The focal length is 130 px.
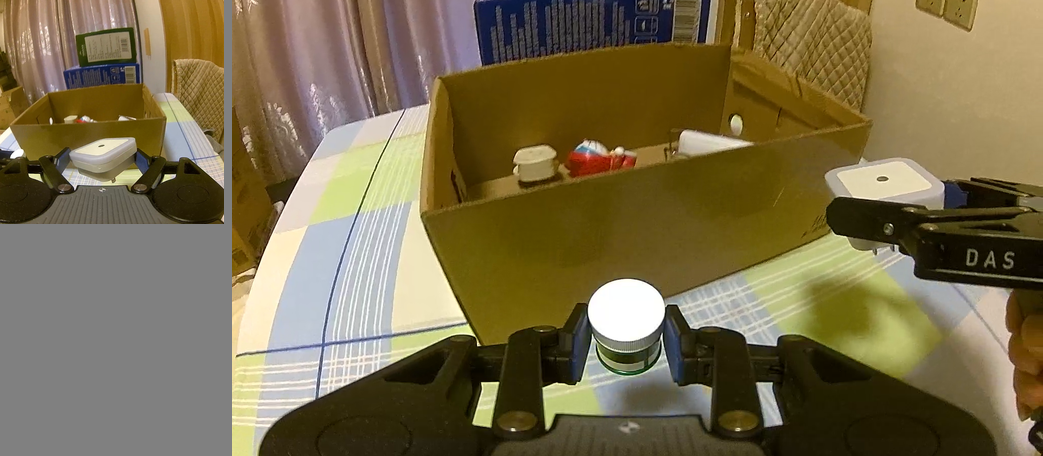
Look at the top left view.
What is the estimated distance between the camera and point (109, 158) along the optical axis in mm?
94

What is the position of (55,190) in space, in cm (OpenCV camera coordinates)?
(-2.7, 3.8, 5.0)

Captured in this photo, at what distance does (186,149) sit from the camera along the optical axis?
292mm

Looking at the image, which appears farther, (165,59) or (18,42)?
(18,42)

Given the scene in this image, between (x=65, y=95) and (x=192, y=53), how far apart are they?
0.652 metres

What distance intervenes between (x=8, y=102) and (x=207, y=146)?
1.364 metres

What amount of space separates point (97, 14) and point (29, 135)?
4.699 feet

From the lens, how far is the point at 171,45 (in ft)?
1.755

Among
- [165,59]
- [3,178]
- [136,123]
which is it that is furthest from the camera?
[165,59]

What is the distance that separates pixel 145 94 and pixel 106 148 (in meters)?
0.265

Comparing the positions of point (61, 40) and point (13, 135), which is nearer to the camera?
point (13, 135)

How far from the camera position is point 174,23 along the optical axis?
0.478 meters

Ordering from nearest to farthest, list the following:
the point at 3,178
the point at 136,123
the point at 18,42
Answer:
the point at 3,178, the point at 136,123, the point at 18,42

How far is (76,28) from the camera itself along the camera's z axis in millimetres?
1186

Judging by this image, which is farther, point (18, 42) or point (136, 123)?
point (18, 42)

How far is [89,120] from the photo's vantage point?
0.397m

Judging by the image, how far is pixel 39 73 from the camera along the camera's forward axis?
1462 mm

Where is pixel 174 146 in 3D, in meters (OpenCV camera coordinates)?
(0.170, 0.091, 0.310)

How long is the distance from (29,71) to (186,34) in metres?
1.779

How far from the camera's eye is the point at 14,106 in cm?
94.7

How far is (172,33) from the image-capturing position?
50.6 centimetres

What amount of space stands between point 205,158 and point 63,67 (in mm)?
1545

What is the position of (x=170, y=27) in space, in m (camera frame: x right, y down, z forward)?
(0.299, -0.422, 0.492)
